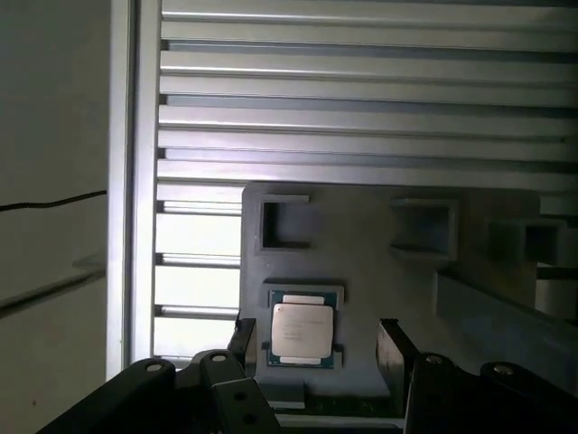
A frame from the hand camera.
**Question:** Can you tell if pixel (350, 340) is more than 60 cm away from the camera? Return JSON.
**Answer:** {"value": false}

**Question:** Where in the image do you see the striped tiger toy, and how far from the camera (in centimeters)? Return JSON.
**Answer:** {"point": null, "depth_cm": null}

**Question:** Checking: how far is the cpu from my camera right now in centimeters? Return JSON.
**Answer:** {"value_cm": 24.9}

